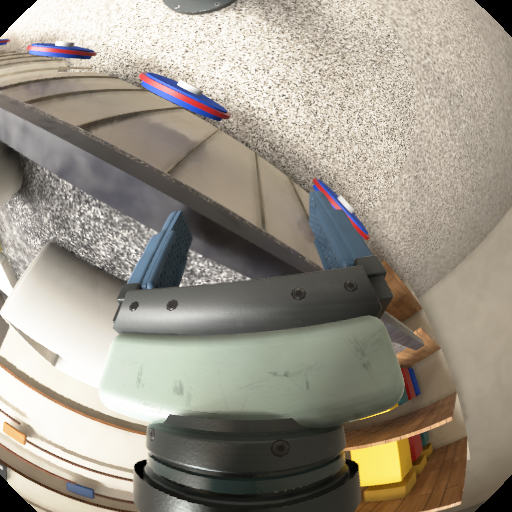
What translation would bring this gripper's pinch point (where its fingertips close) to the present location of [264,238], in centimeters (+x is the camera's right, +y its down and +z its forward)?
(1.6, 1.3, 5.4)

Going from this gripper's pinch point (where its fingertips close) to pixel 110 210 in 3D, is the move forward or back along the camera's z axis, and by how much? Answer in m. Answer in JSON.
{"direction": "forward", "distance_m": 0.027}

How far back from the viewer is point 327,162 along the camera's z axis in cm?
112.7

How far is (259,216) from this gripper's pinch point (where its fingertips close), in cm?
37.0

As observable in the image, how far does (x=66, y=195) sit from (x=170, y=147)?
375 millimetres

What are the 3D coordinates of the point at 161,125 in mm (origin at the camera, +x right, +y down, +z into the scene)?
(-315, -435, 527)

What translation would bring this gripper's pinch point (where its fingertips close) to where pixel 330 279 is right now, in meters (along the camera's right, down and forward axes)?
(0.032, 0.038, -0.086)

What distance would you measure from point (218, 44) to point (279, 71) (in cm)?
36.9

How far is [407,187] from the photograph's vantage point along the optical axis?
1203mm

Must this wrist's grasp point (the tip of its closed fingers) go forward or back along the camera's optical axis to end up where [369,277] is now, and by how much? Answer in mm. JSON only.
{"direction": "back", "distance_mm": 76}

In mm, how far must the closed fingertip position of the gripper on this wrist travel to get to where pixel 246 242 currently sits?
37

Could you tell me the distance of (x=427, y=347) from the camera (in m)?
1.014

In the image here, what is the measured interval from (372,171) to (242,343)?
4.872 feet

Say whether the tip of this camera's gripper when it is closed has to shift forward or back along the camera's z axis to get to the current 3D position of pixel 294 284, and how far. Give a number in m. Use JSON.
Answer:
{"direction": "back", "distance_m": 0.085}

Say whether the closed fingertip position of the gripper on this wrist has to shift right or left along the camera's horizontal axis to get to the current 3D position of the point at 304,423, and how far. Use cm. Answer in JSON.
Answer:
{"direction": "right", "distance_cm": 1.8}

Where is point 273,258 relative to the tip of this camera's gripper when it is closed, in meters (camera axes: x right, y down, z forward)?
(0.024, 0.033, 0.046)

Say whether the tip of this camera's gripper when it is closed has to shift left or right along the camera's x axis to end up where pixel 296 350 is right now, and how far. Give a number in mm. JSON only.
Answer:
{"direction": "right", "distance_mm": 18}

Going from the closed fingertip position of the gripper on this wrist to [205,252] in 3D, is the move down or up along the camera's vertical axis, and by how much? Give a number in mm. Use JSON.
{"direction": "down", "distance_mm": 27}

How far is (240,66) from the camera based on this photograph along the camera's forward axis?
73.8cm

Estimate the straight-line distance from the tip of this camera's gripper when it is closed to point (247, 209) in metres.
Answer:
0.356
